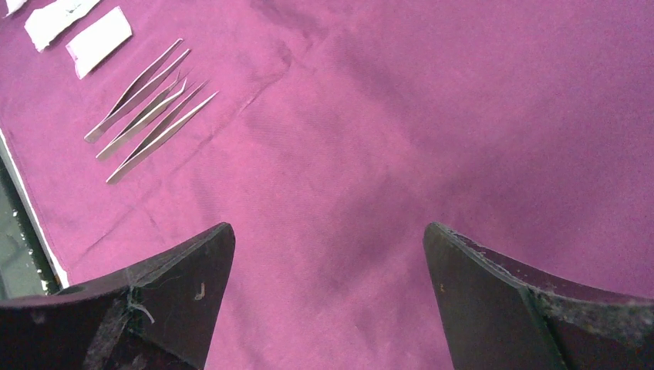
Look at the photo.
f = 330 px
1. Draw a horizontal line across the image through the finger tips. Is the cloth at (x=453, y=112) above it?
yes
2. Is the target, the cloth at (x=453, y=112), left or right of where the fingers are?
right
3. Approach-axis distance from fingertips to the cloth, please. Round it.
about 0.11 metres
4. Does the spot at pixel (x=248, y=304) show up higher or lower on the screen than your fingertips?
lower
